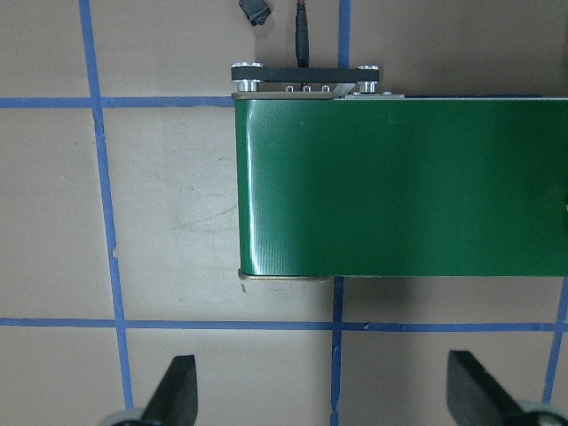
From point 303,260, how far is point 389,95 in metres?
0.152

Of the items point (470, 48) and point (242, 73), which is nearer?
point (242, 73)

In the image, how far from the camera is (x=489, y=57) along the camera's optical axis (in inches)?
14.95

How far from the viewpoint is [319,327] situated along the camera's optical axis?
17.78 inches

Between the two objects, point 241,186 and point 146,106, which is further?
point 146,106

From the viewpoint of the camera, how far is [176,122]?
0.402 metres

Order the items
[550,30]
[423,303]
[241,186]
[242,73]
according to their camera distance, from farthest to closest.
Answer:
1. [423,303]
2. [550,30]
3. [241,186]
4. [242,73]

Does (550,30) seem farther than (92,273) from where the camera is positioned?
No

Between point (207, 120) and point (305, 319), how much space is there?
0.235 metres

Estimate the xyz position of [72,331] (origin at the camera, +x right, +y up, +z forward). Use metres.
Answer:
(-0.241, -0.131, 0.462)

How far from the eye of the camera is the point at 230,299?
1.467ft

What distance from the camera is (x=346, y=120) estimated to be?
0.327 m

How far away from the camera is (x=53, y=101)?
0.400 metres

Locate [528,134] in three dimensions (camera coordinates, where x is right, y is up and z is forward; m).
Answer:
(0.194, 0.064, 0.330)

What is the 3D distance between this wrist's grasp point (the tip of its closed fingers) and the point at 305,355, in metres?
0.318

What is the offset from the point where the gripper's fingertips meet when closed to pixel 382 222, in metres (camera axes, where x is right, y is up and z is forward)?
(0.068, 0.051, 0.187)

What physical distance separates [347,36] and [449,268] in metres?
0.227

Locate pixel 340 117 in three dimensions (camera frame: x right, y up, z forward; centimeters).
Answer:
(4.3, 7.7, 32.7)

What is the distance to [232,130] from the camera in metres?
0.403

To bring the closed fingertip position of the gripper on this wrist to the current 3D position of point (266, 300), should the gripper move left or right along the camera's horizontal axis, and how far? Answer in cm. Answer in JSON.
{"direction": "left", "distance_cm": 3.4}

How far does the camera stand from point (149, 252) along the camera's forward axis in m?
0.436

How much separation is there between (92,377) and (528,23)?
583 mm

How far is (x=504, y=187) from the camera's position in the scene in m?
0.340

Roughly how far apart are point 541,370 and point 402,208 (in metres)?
0.283

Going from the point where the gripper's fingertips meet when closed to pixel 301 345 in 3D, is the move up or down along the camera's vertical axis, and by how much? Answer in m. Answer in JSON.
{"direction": "down", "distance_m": 0.089}

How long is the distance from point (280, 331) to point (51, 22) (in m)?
0.382

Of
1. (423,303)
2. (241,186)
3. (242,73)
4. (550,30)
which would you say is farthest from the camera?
(423,303)
